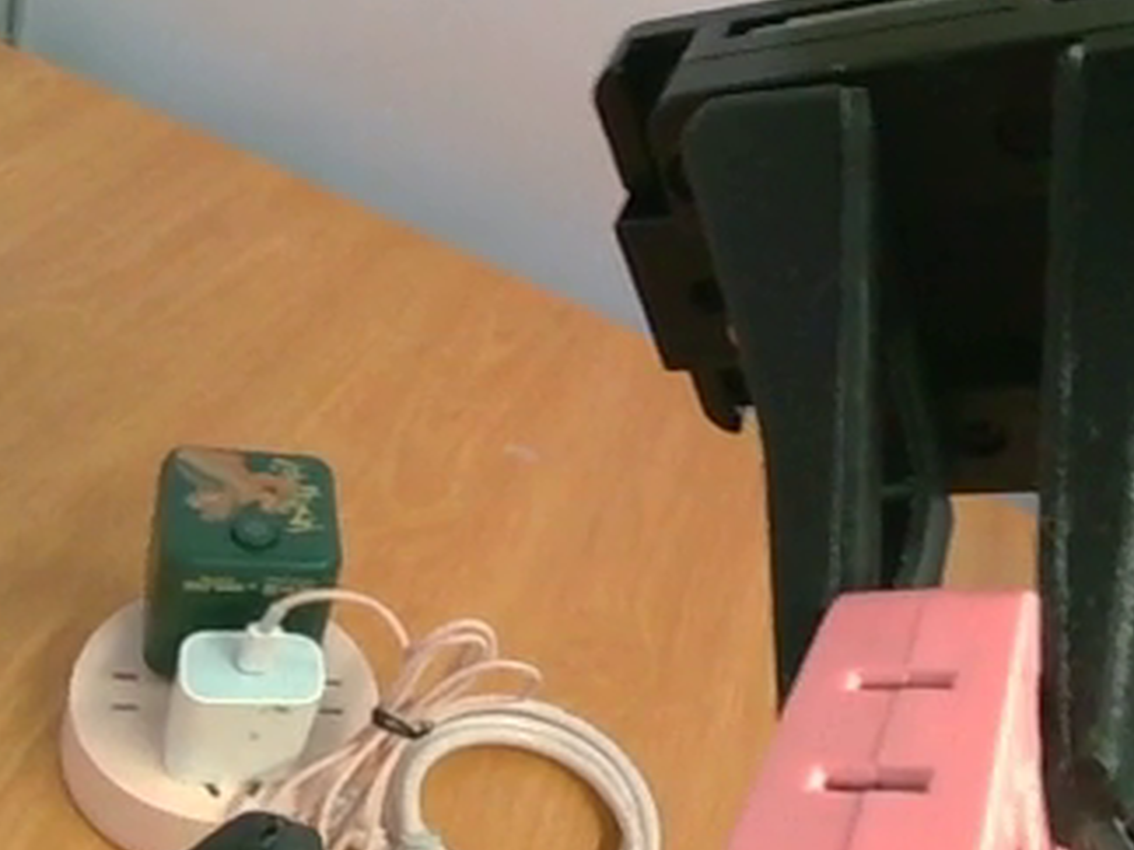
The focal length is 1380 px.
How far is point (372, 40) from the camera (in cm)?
77.1
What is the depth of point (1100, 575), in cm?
11.6
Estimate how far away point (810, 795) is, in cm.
8.9
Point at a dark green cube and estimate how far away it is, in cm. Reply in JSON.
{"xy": [246, 536], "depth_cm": 43.2}
